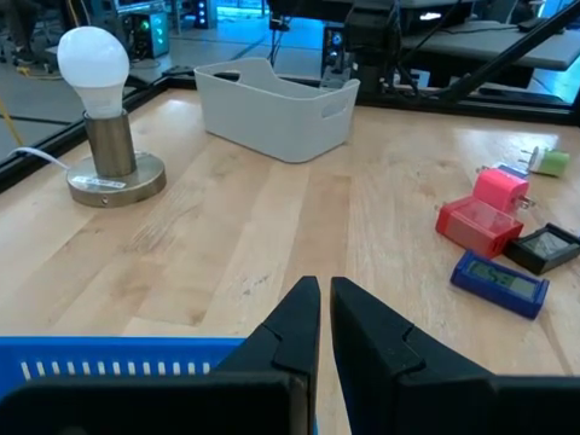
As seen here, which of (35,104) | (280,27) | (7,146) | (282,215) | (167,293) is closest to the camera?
(167,293)

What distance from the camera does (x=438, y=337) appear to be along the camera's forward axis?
0.888 feet

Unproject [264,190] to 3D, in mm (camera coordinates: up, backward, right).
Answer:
(30, -432, -29)

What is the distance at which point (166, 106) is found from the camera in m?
0.654

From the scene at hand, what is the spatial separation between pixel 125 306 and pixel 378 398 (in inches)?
10.05

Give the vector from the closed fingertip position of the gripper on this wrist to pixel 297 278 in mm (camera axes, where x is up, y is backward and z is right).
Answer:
(-29, -205, -3)

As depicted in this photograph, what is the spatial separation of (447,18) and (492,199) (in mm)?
989

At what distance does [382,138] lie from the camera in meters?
0.582

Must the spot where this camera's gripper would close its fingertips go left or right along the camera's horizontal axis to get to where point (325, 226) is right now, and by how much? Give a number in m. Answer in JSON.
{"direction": "right", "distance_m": 0.025}

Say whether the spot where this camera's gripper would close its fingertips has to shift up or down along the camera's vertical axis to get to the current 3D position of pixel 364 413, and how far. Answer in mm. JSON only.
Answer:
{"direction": "down", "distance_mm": 18}

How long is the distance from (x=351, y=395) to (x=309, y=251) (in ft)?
0.853

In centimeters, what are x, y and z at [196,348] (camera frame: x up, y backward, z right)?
(-6.4, -18.9, -4.6)

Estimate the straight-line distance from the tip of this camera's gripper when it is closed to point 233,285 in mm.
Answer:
205

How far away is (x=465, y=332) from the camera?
0.906ft

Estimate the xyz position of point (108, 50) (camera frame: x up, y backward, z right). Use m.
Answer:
(0.148, -0.342, -0.160)

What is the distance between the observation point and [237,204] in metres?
0.402

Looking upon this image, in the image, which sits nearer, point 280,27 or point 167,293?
point 167,293

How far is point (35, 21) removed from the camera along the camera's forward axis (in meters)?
3.421

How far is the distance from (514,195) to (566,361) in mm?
190

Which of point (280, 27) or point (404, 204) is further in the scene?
point (280, 27)

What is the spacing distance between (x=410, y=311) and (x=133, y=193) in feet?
0.922

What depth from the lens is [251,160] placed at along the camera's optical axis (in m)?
0.494

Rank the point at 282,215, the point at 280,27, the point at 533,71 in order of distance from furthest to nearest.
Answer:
the point at 280,27
the point at 533,71
the point at 282,215

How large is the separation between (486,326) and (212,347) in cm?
20.3

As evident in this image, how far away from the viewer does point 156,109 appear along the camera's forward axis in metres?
0.646

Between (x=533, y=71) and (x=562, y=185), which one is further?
(x=533, y=71)

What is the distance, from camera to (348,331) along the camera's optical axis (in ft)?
0.278
